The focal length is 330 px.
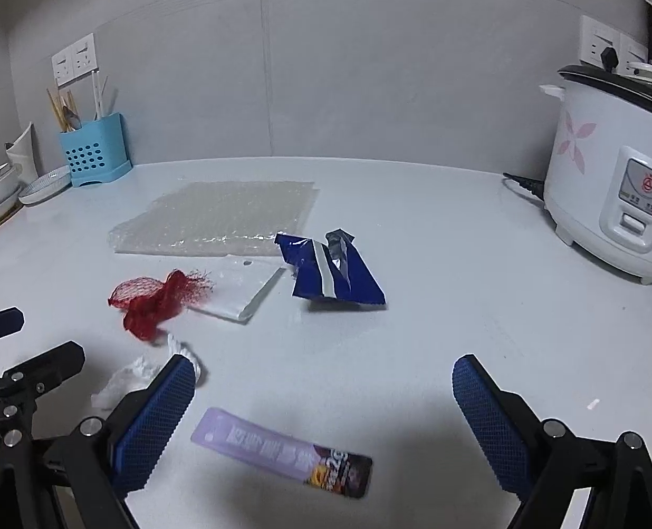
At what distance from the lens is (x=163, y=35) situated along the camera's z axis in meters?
0.419

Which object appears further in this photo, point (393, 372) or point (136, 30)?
point (136, 30)

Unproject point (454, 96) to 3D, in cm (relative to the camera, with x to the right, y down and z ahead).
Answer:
(19.8, -26.0, 42.4)

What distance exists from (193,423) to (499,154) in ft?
1.794

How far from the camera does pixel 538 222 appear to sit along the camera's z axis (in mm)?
355

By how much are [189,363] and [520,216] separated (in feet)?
1.349

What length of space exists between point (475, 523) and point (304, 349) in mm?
158

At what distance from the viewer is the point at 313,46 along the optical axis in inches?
16.42

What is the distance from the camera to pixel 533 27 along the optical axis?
31.9 centimetres

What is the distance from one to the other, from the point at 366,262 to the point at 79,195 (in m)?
0.583

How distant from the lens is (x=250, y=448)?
15.6cm

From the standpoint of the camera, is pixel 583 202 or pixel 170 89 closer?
pixel 583 202

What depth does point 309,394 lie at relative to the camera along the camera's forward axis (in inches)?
7.47

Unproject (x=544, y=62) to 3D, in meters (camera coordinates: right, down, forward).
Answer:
(0.341, -0.319, 0.348)

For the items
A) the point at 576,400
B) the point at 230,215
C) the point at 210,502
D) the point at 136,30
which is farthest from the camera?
the point at 136,30

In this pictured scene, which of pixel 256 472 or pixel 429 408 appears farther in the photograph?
pixel 429 408

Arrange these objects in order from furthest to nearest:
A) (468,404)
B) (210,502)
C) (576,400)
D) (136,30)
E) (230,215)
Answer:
1. (136,30)
2. (230,215)
3. (576,400)
4. (210,502)
5. (468,404)

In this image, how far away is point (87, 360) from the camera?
0.203 metres

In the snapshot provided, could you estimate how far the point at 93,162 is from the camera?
511 mm

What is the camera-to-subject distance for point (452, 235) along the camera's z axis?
330 millimetres

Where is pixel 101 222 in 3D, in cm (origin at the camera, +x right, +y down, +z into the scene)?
(-33.0, -6.3, 39.4)

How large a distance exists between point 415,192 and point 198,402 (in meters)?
0.361

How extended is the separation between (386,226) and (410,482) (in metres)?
0.260
